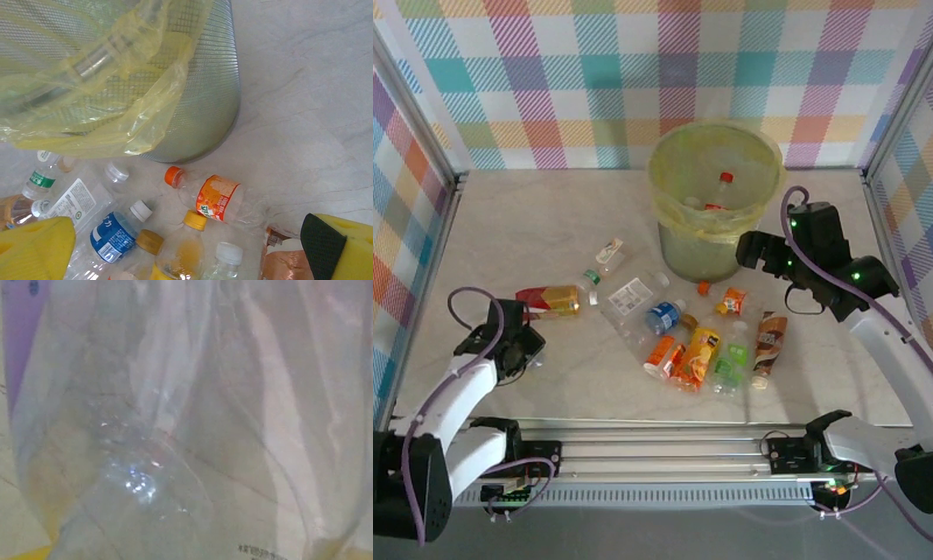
How far into the scene is the surface at (200, 348), counting from the camera, in cm? Format: JSON
Answer: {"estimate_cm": 10.1}
How far into the scene is the surface at (77, 351), counting from the camera, in cm? Format: JSON
Answer: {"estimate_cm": 9.6}
How far into the scene is the surface at (220, 382), counting from the camera, in cm? Format: JSON
Answer: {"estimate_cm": 10.3}
How far into the scene is the surface at (203, 391), counting from the camera, in cm? Format: JSON
Answer: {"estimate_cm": 10.2}
How far into the scene is the surface at (359, 443), counting from the camera, in cm? Format: JSON
Answer: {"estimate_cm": 12.2}
How far into the scene is the surface at (57, 474), counting from the camera, in cm? Format: JSON
Answer: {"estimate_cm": 9.9}
What's the range from the camera to the surface at (89, 417), in cm? Format: JSON
Answer: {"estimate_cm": 9.8}
